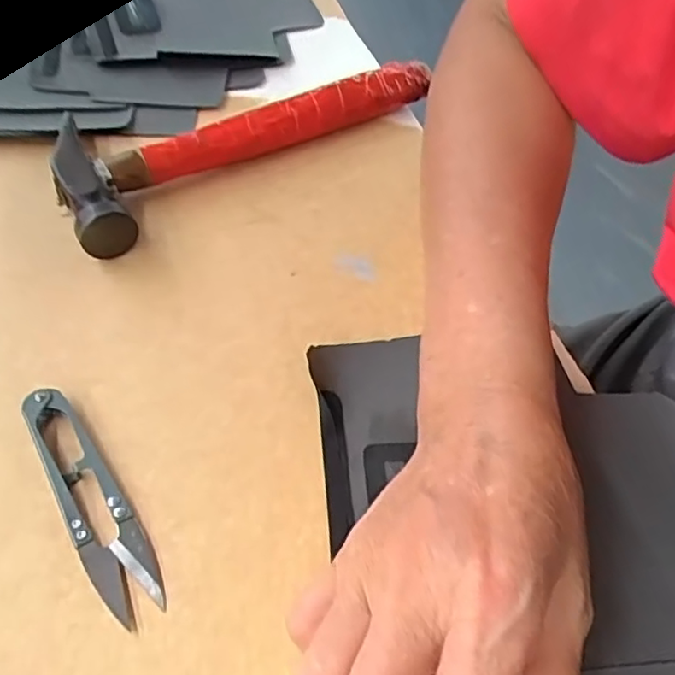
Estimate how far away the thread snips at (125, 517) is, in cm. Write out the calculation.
Edge pixels: (23, 403), (134, 627)
True size parallel to the image plane ≈ 9.8 cm
Size in pixels = √((134 - 23)² + (627 - 403)²) = 250 px
Focal length ≈ 620 px
Depth = focal length · true size / size in pixels = 620 · 9.8 / 250 = 24.3 cm
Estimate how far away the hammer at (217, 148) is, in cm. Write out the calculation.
Edge pixels: (52, 151), (427, 93)
True size parallel to the image plane ≈ 22.7 cm
Size in pixels = √((427 - 52)² + (151 - 93)²) = 379 px
Depth = focal length · true size / size in pixels = 620 · 22.7 / 379 = 37.1 cm
